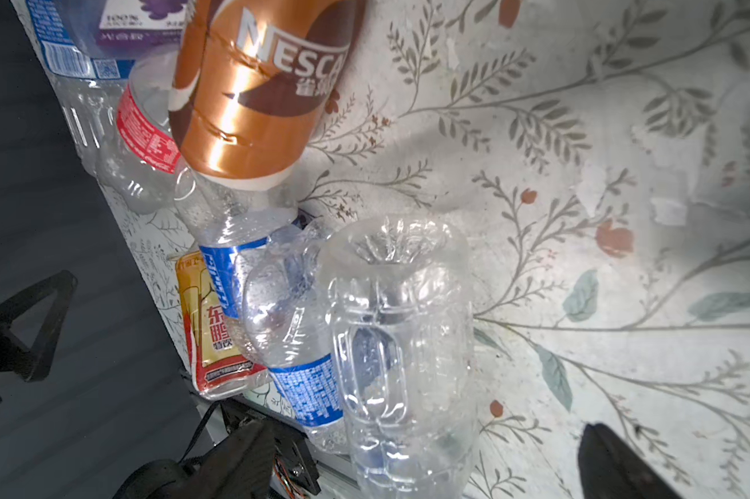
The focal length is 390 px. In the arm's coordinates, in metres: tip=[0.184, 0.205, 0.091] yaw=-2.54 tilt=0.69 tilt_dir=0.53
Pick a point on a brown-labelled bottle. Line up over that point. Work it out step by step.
Brown-labelled bottle: pixel (269, 31)
Going straight down, the gripper lands at: (552, 291)
Offset right in the image ≈ -0.092 m
Offset up in the image ≈ 0.087 m
Image right, in the arm's axes = (cos(yaw), sin(yaw)) = (cos(-2.54), sin(-2.54)) = (-0.824, -0.566)
Image up, in the arm's axes = (-sin(yaw), cos(yaw)) = (0.566, -0.824)
Move = offset right · image right + offset up · image up = -0.092 · (-0.824, -0.566) + 0.087 · (0.566, -0.824) = (0.125, -0.020) m
Goal = tip + move = (0.184, 0.205) + (0.125, -0.020) = (0.309, 0.185) m
Distance to move = √(0.125² + (-0.020)²) = 0.127 m
Lined up before moving (within 0.02 m)? 0.127 ≥ 0.02, so no
